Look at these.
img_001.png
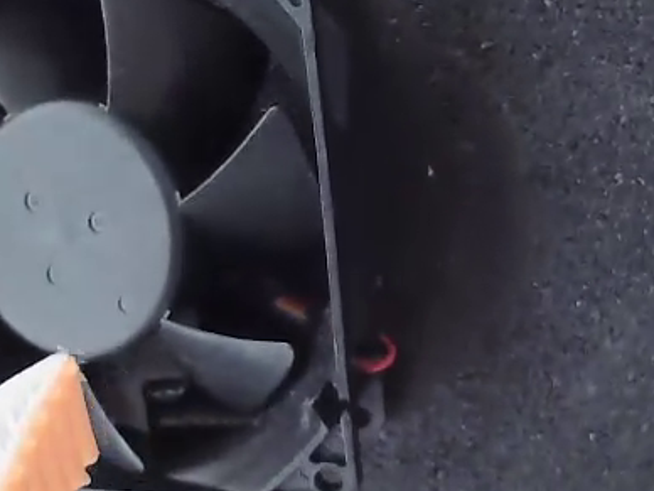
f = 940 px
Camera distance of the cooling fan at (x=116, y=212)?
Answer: Approximately 14.4 cm
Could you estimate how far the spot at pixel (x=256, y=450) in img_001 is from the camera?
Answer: Approximately 15.2 cm
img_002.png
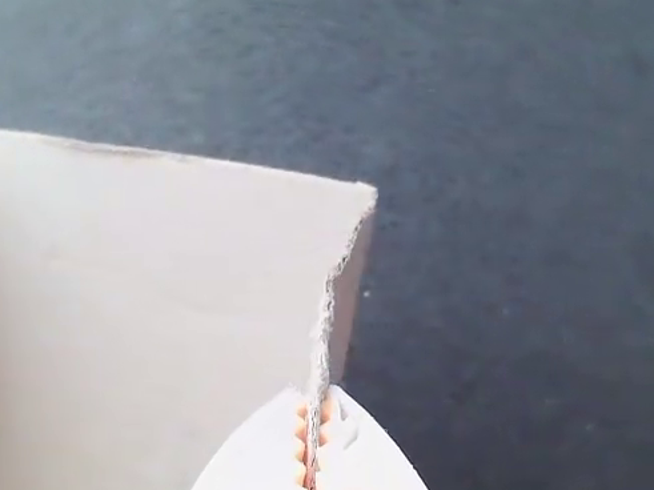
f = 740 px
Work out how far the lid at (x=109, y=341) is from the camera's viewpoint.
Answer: Approximately 19.0 cm
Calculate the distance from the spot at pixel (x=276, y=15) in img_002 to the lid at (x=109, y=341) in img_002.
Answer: Approximately 26.1 cm
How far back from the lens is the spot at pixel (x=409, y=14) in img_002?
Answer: Approximately 38.2 cm
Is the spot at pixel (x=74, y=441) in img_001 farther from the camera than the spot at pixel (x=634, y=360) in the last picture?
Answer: Nope
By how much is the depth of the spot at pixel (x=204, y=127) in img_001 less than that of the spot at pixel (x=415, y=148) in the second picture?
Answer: 19.9 cm
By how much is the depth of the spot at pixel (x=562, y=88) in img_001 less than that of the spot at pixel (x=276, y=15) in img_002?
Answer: 23.8 cm
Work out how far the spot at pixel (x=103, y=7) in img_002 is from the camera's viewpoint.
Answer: Approximately 42.6 cm
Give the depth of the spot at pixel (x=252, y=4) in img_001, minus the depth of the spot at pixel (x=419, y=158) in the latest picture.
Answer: -20.4 cm
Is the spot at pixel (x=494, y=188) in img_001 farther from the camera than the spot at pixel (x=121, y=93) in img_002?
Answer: Nope
